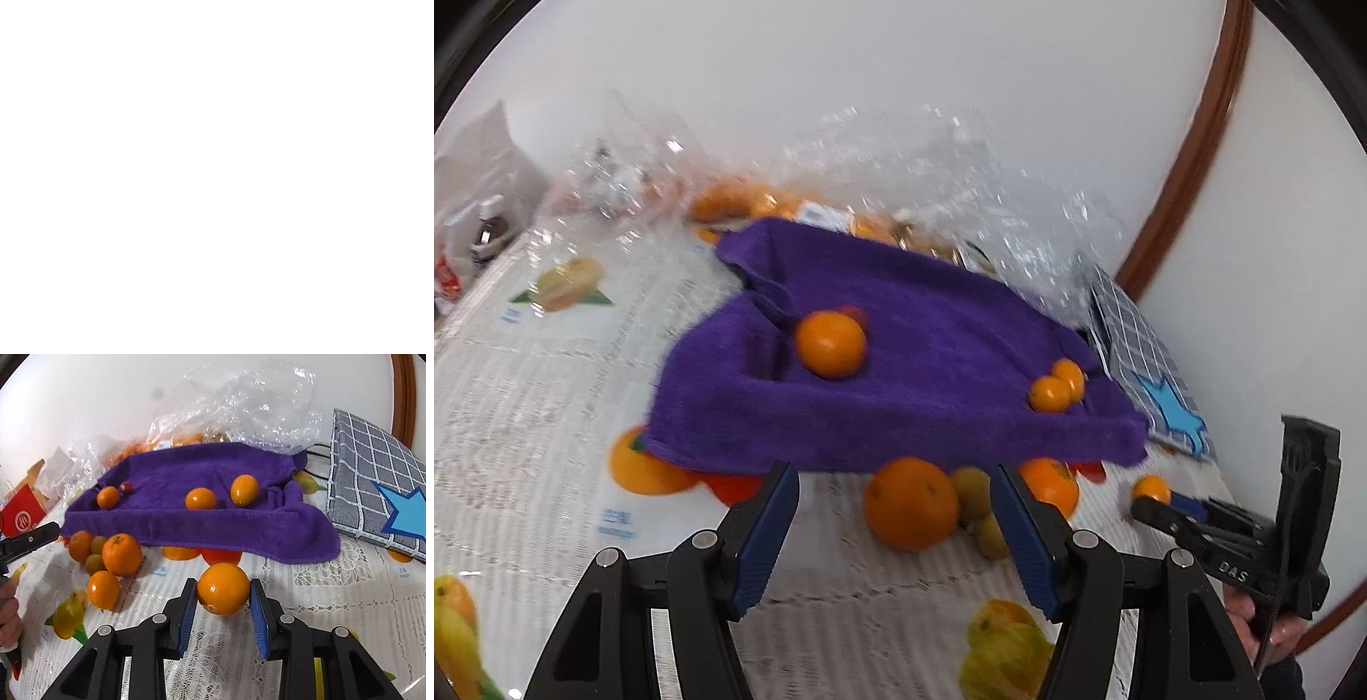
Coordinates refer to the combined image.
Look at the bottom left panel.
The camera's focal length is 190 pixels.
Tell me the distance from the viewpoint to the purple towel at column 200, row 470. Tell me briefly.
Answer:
From the lens, the purple towel at column 200, row 470 is about 30.7 cm away.
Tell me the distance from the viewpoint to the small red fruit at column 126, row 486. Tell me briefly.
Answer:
From the lens, the small red fruit at column 126, row 486 is about 28.3 cm away.
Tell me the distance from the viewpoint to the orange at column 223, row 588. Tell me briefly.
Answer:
From the lens, the orange at column 223, row 588 is about 10.2 cm away.
